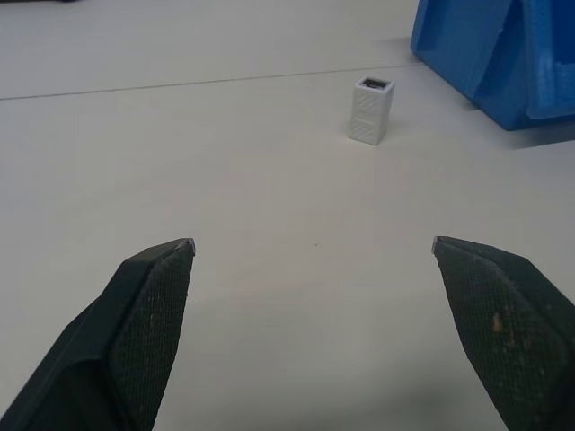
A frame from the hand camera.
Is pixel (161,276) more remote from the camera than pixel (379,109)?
no

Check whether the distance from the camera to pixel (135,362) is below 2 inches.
no

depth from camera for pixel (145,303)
around 2.7 inches

